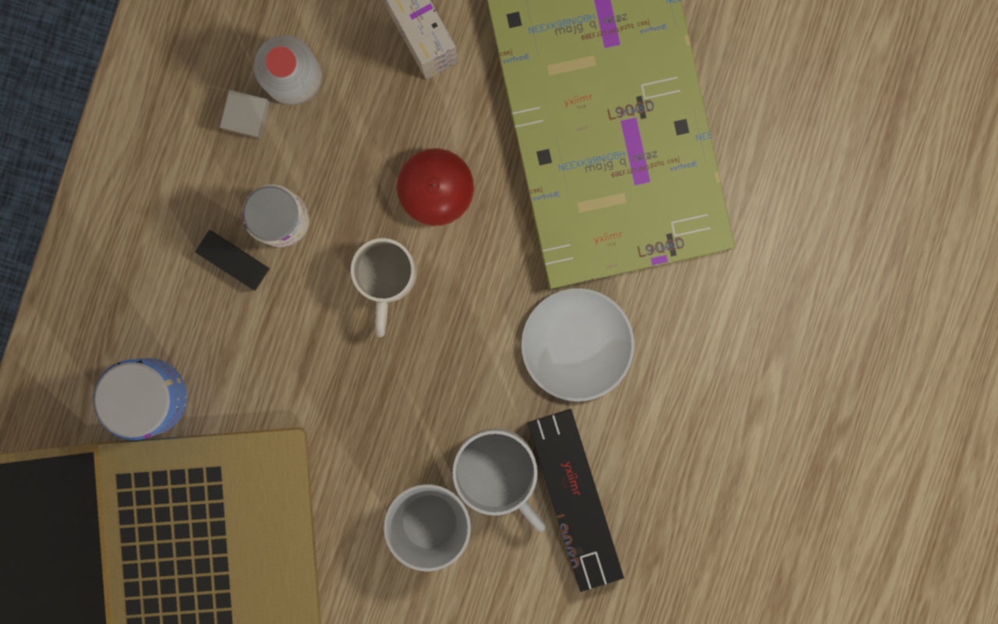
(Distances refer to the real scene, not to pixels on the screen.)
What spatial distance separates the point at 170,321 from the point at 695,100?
600 millimetres

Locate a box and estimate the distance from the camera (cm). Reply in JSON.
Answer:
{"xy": [575, 500], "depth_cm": 294.2}

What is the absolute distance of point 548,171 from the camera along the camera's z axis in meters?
2.927

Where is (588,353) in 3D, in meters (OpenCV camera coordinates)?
(0.094, 0.044, 2.979)

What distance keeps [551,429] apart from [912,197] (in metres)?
0.455

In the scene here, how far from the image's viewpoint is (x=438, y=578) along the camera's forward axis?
2982 mm

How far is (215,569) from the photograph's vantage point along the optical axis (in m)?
2.969

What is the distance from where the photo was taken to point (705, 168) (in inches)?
115.25

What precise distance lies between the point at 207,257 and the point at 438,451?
1.040 feet

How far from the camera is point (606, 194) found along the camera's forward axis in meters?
2.927

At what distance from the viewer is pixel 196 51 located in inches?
117.52

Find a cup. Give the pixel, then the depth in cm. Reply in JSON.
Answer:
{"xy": [427, 527], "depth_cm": 297.8}

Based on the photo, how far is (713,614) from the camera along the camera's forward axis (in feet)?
9.781

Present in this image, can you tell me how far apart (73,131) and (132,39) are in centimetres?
82.7

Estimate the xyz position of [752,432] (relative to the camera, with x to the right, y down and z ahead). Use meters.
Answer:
(0.268, 0.127, 2.982)

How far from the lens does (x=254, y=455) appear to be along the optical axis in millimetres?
2970
